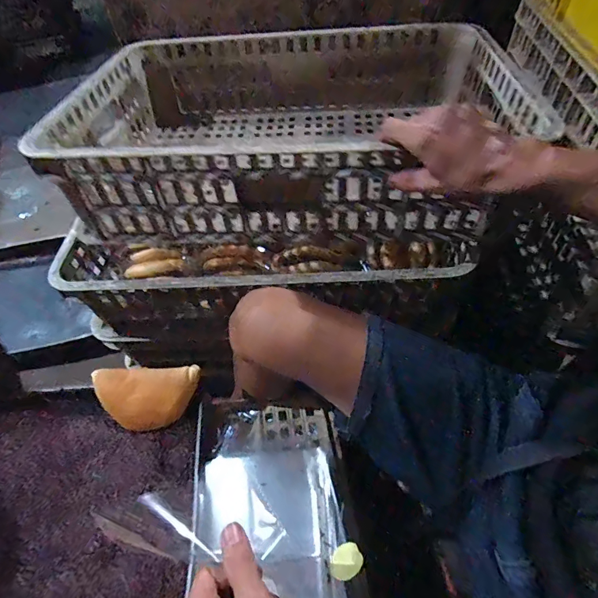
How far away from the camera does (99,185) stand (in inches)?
18.14

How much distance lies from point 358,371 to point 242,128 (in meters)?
0.540

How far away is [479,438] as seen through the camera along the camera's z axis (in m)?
0.391

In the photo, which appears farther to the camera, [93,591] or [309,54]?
[309,54]

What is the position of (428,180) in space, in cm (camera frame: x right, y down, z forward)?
(12.5, -11.4, 37.6)

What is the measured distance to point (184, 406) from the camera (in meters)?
0.523

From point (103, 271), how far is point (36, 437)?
0.266 meters

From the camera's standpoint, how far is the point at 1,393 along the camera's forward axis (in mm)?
633

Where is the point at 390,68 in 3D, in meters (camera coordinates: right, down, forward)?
(0.171, -0.428, 0.728)

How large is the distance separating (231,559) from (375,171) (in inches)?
14.91

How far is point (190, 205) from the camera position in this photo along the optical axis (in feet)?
1.574

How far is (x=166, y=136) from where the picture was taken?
752 mm

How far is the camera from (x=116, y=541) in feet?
1.442

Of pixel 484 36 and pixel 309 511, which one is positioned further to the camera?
pixel 484 36

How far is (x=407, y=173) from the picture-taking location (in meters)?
0.401

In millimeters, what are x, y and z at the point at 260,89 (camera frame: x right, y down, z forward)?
(-75, -406, 757)

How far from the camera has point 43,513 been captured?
0.448m

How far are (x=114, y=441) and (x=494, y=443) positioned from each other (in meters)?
0.452

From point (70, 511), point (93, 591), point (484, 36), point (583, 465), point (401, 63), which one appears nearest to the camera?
point (583, 465)

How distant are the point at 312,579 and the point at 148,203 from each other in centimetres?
46.7

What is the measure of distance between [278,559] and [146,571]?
14.8 centimetres

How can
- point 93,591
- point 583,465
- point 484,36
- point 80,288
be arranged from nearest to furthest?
point 583,465 → point 93,591 → point 80,288 → point 484,36

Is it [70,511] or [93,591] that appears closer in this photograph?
[93,591]
